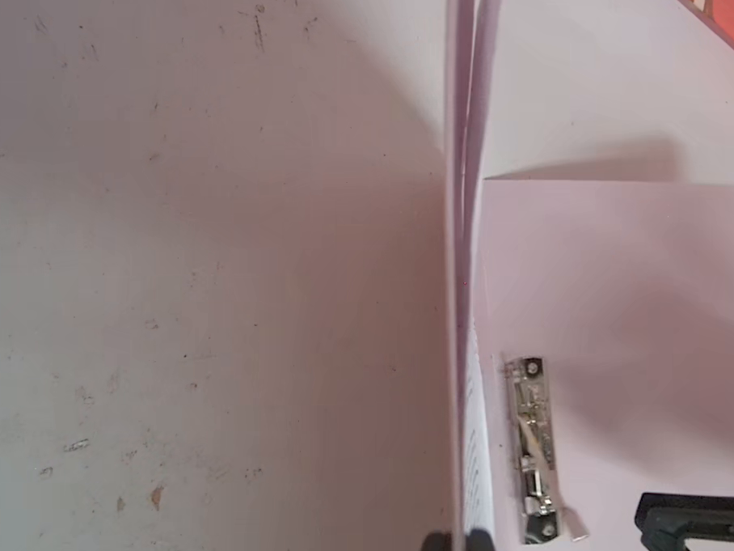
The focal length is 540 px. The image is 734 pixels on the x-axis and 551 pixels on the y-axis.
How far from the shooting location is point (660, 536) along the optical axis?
218 mm

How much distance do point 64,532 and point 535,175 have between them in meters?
0.30

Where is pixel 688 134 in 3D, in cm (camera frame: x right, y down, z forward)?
(28.7, -11.7, 44.4)

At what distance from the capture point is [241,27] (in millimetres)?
267

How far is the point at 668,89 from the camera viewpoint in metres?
0.44

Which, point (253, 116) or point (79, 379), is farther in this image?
point (253, 116)

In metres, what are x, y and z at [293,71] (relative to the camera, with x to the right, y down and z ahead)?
(-0.035, -0.095, 0.276)

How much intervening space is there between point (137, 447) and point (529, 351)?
21.0cm

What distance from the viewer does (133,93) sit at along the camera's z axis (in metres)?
0.24

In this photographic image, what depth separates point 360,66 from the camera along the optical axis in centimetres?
29.5

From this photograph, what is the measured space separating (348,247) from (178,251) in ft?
0.26

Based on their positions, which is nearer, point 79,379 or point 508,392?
point 79,379

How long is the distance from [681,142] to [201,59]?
39.3cm

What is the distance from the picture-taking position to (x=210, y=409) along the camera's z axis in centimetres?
24.5

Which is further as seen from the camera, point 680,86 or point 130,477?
point 680,86

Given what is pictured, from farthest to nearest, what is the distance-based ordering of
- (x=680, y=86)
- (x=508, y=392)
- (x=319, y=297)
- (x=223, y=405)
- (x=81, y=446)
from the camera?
(x=680, y=86) > (x=508, y=392) > (x=319, y=297) > (x=223, y=405) > (x=81, y=446)

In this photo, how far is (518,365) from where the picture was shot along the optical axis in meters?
0.32

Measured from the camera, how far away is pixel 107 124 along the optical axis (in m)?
0.24

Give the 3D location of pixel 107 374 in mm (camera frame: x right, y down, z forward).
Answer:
(-98, 35, 229)

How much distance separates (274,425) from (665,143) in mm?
380

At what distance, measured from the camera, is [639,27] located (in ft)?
1.39

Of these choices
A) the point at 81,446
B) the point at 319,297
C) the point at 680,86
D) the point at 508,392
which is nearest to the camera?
the point at 81,446

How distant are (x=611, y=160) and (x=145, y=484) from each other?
0.35 m
